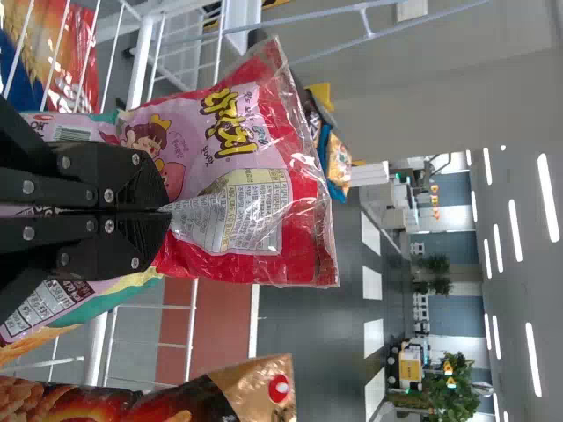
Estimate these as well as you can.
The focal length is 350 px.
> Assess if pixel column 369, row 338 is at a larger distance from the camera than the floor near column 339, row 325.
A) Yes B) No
A)
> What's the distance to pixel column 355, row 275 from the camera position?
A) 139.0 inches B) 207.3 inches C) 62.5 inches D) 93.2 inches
B)
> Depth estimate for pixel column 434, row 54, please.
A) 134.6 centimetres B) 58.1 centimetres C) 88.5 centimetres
A)
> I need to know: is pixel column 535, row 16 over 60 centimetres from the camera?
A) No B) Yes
B)
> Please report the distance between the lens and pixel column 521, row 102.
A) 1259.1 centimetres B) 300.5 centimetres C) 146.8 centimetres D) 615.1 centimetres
C)
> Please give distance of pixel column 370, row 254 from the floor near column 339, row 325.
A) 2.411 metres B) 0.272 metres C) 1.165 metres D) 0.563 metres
A)
